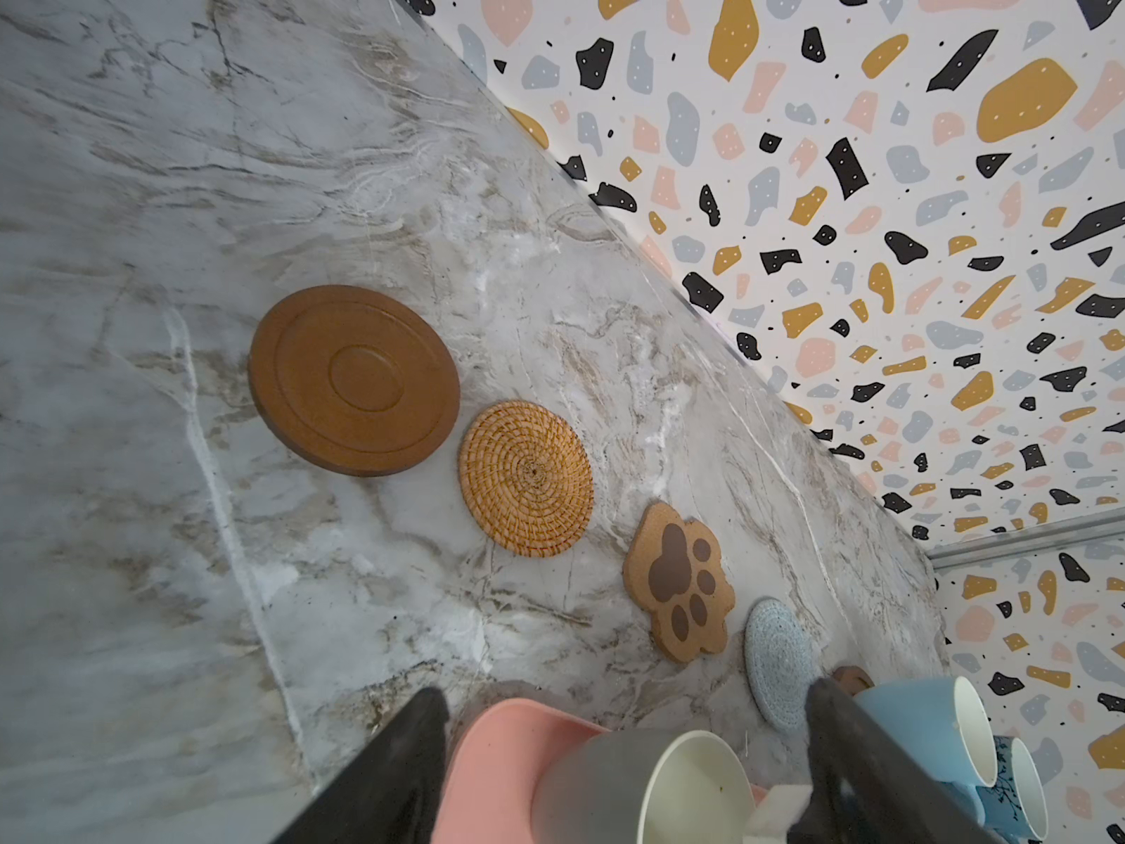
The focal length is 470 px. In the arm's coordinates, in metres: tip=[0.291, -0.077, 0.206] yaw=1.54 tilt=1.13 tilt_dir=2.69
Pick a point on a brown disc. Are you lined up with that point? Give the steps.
Brown disc: pixel (354, 379)
Spot straight below the gripper: (342, 726)
Error right in the image ≈ -0.039 m (as if seen from straight overhead; perspective puts the point's pixel right of the landing spot)
Error up in the image ≈ 0.163 m
Image right, in the arm's axes = (cos(yaw), sin(yaw)) = (cos(1.54), sin(1.54)) = (0.031, 1.000)
Image up, in the arm's axes = (-sin(yaw), cos(yaw)) = (-1.000, 0.031)
Move = error right × image right + error up × image up = -0.039 × (0.031, 1.000) + 0.163 × (-1.000, 0.031) = (-0.164, -0.034) m
Goal = tip + move = (0.291, -0.077) + (-0.164, -0.034) = (0.127, -0.111) m
Distance to move = √((-0.164)² + (-0.034)²) = 0.167 m
Lined up (within 0.02 m)? 0.167 ≥ 0.02, so no
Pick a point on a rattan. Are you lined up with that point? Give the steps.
Rattan: pixel (527, 484)
Spot straight below the gripper: (342, 726)
Error right in the image ≈ 0.080 m
Error up in the image ≈ 0.137 m
Image right, in the arm's axes = (cos(yaw), sin(yaw)) = (cos(1.54), sin(1.54)) = (0.031, 1.000)
Image up, in the arm's axes = (-sin(yaw), cos(yaw)) = (-1.000, 0.031)
Move = error right × image right + error up × image up = 0.080 × (0.031, 1.000) + 0.137 × (-1.000, 0.031) = (-0.135, 0.084) m
Goal = tip + move = (0.291, -0.077) + (-0.135, 0.084) = (0.156, 0.007) m
Distance to move = √((-0.135)² + 0.084²) = 0.159 m
Lined up (within 0.02 m)? 0.159 ≥ 0.02, so no
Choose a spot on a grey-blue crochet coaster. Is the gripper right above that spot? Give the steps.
Grey-blue crochet coaster: pixel (780, 660)
Spot straight below the gripper: (342, 726)
Error right in the image ≈ 0.362 m
Error up in the image ≈ 0.048 m
Image right, in the arm's axes = (cos(yaw), sin(yaw)) = (cos(1.54), sin(1.54)) = (0.031, 1.000)
Image up, in the arm's axes = (-sin(yaw), cos(yaw)) = (-1.000, 0.031)
Move = error right × image right + error up × image up = 0.362 × (0.031, 1.000) + 0.048 × (-1.000, 0.031) = (-0.037, 0.363) m
Goal = tip + move = (0.291, -0.077) + (-0.037, 0.363) = (0.254, 0.286) m
Distance to move = √((-0.037)² + 0.363²) = 0.365 m
Lined up (within 0.02 m)? 0.365 ≥ 0.02, so no
